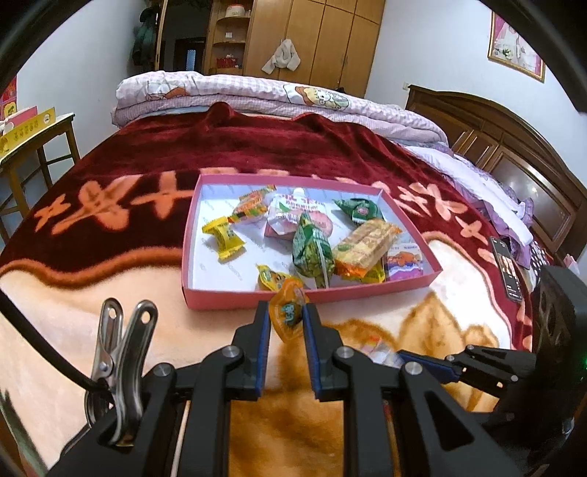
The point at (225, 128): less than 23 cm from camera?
No.

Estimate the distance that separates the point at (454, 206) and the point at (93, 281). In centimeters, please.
70.0 cm.

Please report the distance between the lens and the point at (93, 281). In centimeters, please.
16.4 cm.

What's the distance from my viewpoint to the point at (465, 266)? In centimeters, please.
28.9 cm.

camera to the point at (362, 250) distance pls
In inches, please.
7.8 in.

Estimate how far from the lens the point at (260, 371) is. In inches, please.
2.9 in.

